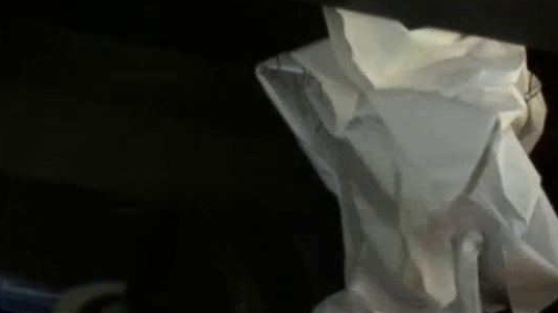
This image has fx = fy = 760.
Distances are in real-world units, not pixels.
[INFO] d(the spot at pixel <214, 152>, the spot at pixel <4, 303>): 179 mm.
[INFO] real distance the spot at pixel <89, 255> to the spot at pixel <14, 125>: 114 mm.
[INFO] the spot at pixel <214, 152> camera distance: 564 mm.
